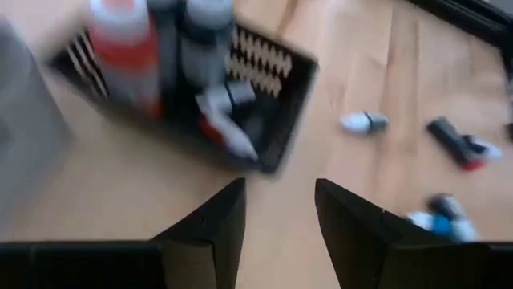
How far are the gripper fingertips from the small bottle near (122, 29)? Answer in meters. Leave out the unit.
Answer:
0.114
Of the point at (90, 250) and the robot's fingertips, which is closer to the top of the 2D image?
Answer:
the robot's fingertips
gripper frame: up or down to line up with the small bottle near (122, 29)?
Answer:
up
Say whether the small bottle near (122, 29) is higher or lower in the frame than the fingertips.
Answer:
higher
